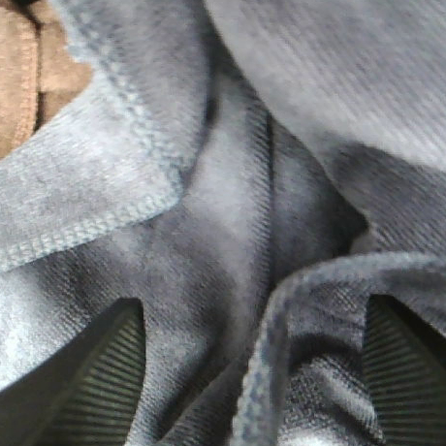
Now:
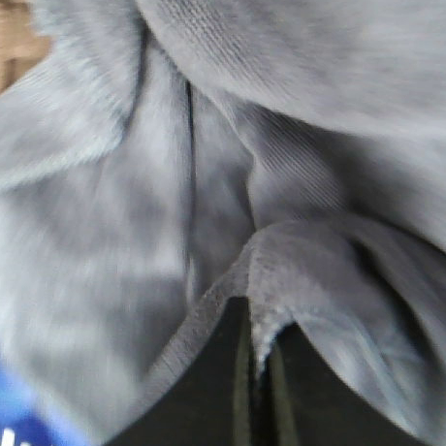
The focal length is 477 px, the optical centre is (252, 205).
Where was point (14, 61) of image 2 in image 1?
[47, 95]
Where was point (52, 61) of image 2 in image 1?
[92, 95]
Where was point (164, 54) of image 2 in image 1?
[239, 83]
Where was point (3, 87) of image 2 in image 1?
[35, 128]
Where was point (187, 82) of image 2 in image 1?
[269, 119]
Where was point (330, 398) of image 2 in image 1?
on the gripper
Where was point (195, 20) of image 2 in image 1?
[298, 30]
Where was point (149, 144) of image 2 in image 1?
[216, 199]
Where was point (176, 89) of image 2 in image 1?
[253, 127]
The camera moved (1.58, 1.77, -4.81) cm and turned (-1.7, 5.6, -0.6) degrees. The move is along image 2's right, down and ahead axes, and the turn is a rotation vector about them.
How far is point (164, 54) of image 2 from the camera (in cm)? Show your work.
Match in image 1: (239, 83)
Lens distortion: small
With the camera's turn undone = (239, 83) rotated by (1.7, -5.6, 0.6) degrees = (193, 66)
Shift in x = 193 - 164 = 29 px
Pixels from centre = 193 - 252 = -59 px
Depth = (focal length · move right - pixels from centre · move ahead) / shift = (477 · 1.58 - (-59) · (-4.81)) / 29 = (753.66 - 283.79) / 29 = 469.87 / 29 = 16.2 cm
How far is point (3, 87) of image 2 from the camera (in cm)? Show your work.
Match in image 1: (35, 128)
Lens distortion: small
With the camera's turn undone = (35, 128) rotated by (1.7, -5.6, 0.6) degrees = (-25, 106)
Shift in x = -25 - 3 = -28 px
Pixels from centre = -25 - 252 = -277 px
Depth = (focal length · move right - pixels from centre · move ahead) / shift = (477 · 1.58 - (-277) · (-4.81)) / (-28) = (753.66 - 1332.37) / (-28) = -578.71 / (-28) = 20.7 cm
